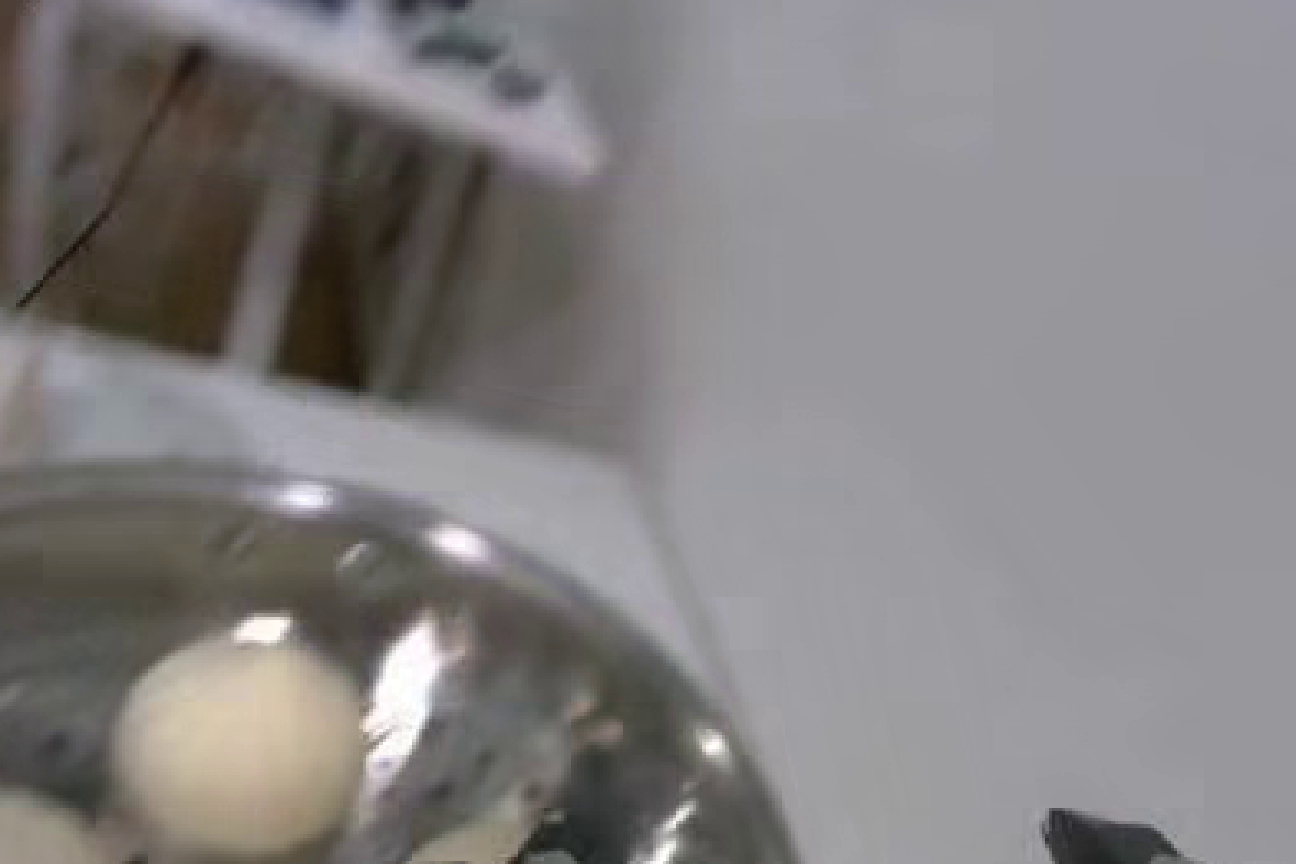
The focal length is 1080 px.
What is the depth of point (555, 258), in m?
1.13
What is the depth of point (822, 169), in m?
0.73
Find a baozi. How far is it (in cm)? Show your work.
Location: (235, 746)
Edge pixels: (227, 862), (248, 642)
Size in pixels = √((248 − 227)² + (862 − 642)²) = 221 px
True size ≈ 6.8 cm
Depth = focal length × true size ÷ size in pixels = 1080 × 6.8 ÷ 221 = 33.2 cm
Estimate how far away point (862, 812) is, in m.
0.61
